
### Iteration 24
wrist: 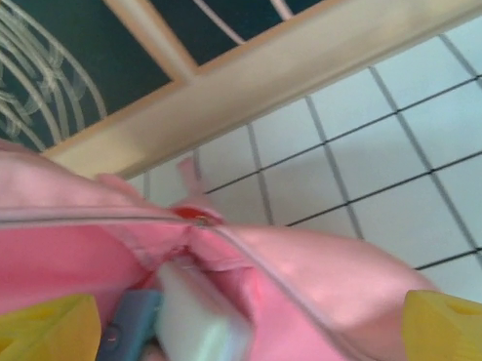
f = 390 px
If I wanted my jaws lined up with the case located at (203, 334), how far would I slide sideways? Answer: That's 3.2 centimeters to the left.
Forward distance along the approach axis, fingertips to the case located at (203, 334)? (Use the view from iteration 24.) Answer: Approximately 14.7 centimeters.

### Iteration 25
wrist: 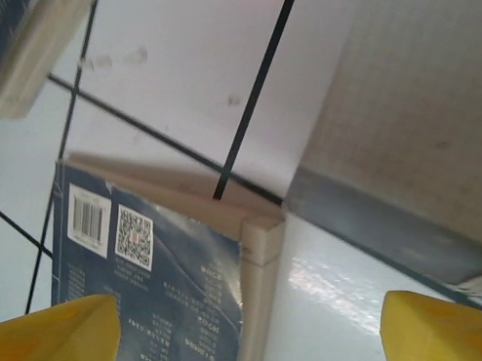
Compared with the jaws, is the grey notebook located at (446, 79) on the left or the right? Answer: Going by the photo, right.
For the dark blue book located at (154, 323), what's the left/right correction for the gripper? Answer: From here, 4.3 centimeters to the left.

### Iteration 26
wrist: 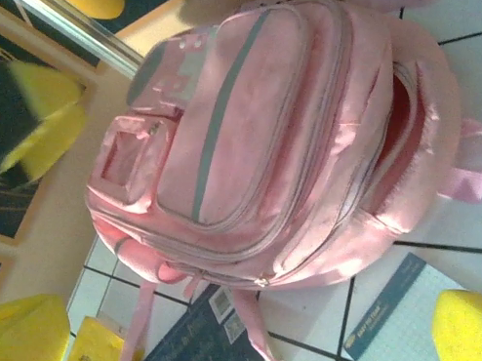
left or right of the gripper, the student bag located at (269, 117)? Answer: Right for the student bag located at (269, 117).
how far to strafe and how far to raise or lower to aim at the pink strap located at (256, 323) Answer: Go 1.2 centimeters to the right and 22.0 centimeters down.

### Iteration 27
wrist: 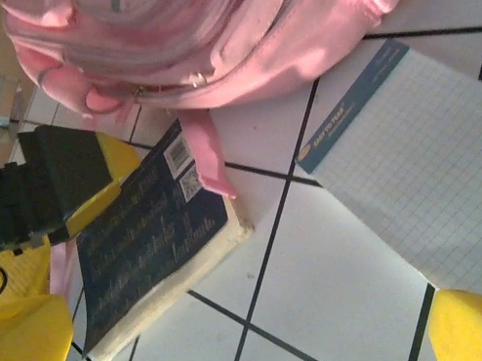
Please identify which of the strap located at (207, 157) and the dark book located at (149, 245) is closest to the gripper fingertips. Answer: The strap is the nearer one.
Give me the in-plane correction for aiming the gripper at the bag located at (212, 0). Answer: Adjust 1.9 centimeters to the left and 6.2 centimeters up.
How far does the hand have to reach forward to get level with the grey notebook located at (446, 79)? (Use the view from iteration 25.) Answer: That'd be 5.0 centimeters.
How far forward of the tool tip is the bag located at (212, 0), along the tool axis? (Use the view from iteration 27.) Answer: 17.4 centimeters in the pointing direction.
